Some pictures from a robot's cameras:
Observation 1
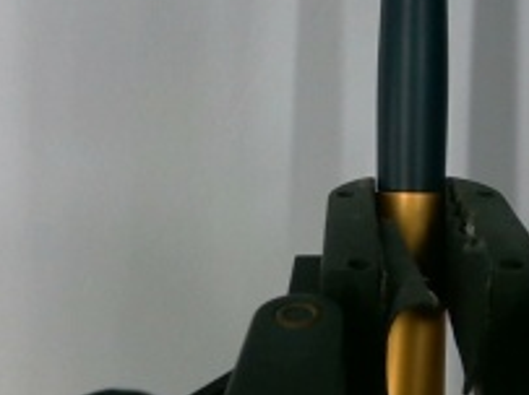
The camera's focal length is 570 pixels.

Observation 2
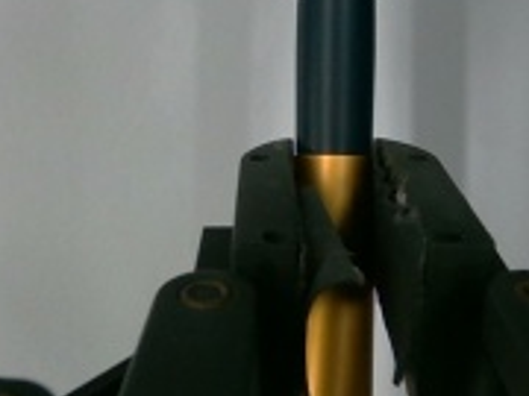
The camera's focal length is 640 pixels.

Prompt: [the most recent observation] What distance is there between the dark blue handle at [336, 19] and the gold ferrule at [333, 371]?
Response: 0.047m

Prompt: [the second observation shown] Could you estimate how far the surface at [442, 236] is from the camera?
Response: 0.069m

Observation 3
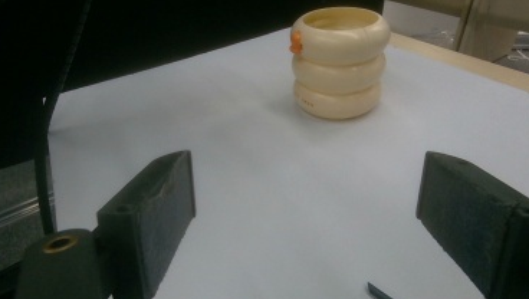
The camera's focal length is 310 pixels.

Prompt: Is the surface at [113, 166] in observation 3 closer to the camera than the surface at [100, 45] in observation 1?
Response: no

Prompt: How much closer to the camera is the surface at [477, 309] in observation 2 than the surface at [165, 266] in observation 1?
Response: 0.110m

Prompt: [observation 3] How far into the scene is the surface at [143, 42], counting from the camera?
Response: 0.891m

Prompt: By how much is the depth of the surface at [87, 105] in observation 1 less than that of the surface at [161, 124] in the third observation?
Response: 0.187m

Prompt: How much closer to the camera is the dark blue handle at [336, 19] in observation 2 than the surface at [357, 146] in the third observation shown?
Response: 0.222m

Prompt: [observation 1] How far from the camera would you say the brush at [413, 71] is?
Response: 0.082m

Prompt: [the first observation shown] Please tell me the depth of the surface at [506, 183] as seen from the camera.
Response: 0.144m

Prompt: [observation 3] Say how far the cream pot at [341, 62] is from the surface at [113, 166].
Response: 0.249m

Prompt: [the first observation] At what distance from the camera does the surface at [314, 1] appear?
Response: 0.158m

